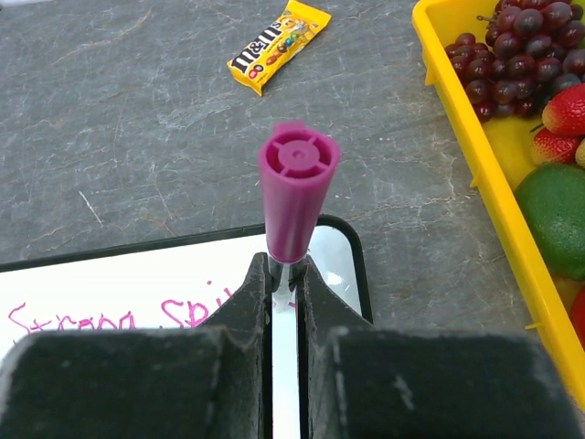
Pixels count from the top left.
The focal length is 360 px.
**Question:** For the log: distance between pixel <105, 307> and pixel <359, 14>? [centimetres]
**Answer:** 43.4 centimetres.

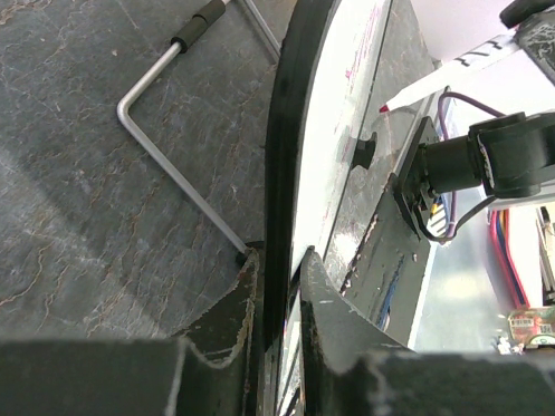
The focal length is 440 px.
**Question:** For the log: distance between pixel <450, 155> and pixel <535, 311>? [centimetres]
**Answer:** 47.2 centimetres.

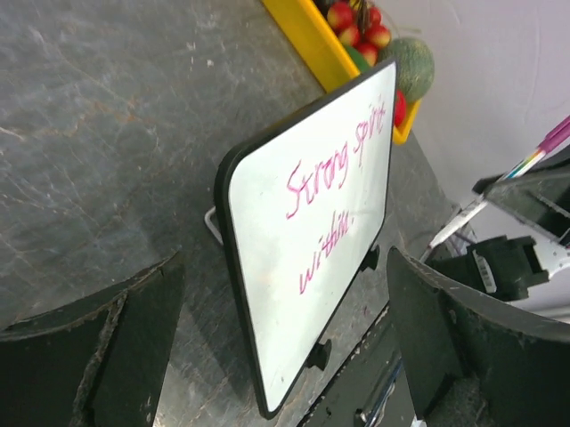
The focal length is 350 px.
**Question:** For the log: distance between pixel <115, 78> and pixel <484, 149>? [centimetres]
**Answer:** 69.8 centimetres.

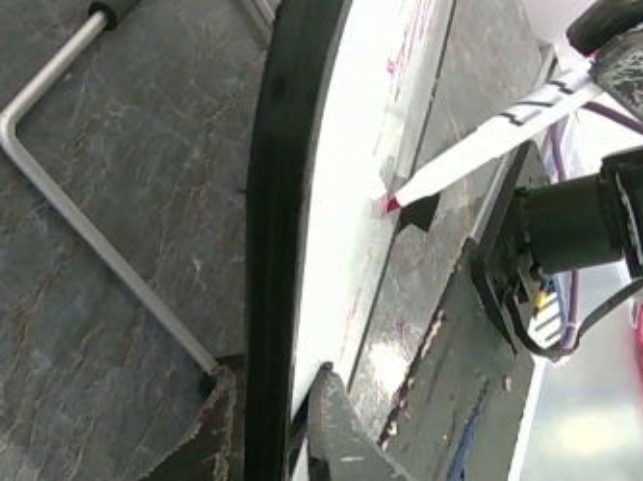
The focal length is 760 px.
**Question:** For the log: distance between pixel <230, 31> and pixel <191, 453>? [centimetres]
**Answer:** 23.2 centimetres.

